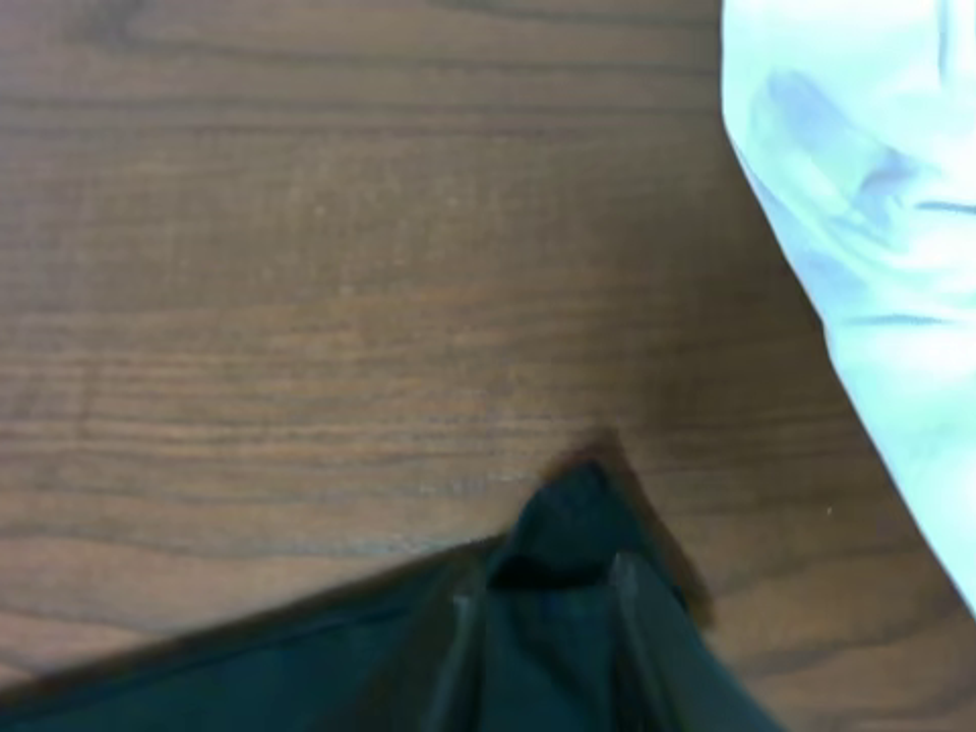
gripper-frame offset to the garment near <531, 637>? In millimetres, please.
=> left 4; down 84; forward 72
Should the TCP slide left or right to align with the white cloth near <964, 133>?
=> right
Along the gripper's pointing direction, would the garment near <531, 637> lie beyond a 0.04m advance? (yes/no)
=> yes
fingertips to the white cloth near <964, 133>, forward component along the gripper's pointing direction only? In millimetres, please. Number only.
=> 130
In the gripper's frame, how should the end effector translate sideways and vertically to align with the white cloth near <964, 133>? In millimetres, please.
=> right 122; up 53
